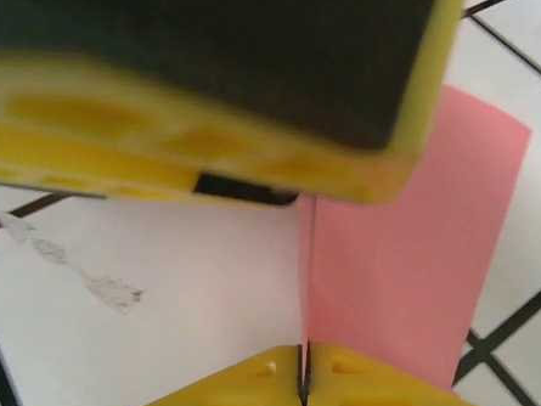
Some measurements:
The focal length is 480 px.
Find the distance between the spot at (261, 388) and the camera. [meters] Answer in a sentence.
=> The spot at (261, 388) lies at roughly 0.073 meters from the camera.
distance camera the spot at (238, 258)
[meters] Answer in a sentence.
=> The estimated depth of the spot at (238, 258) from the camera is 0.131 meters.
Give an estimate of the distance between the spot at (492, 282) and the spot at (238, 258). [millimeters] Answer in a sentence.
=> The actual distance between the spot at (492, 282) and the spot at (238, 258) is close to 71 millimeters.
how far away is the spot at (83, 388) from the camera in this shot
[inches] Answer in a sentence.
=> The camera is separated from the spot at (83, 388) by 4.4 inches.
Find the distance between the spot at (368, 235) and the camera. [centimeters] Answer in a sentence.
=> The spot at (368, 235) sits 13.6 centimeters from the camera.
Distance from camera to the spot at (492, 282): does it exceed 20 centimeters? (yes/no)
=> no
